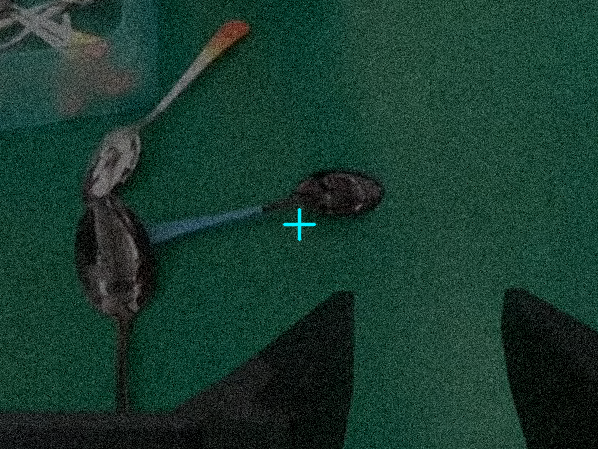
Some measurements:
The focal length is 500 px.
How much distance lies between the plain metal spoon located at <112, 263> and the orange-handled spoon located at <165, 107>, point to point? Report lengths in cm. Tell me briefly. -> Straight line: 12.5 centimeters.
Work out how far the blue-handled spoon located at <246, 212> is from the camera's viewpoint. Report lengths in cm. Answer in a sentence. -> I'd say 31.4 centimeters.
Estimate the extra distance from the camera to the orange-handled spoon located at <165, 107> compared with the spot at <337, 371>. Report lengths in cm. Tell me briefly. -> Roughly 27.2 centimeters.
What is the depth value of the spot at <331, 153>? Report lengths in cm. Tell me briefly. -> About 33.1 centimeters from the camera.
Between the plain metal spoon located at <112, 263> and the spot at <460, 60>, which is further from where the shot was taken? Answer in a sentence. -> The spot at <460, 60> is further.
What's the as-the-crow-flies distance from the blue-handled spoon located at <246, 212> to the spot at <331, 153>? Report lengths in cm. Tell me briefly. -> Straight line: 6.8 centimeters.
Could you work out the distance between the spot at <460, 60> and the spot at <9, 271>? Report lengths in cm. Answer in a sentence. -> That's roughly 33.0 centimeters.
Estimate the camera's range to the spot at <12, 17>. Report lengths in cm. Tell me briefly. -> 40.3 centimeters.
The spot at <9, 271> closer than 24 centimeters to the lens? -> no
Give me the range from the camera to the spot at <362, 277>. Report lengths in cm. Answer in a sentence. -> Its depth is about 29.5 centimeters.
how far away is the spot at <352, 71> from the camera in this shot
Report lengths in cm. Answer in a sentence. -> It's 36.1 centimeters away.
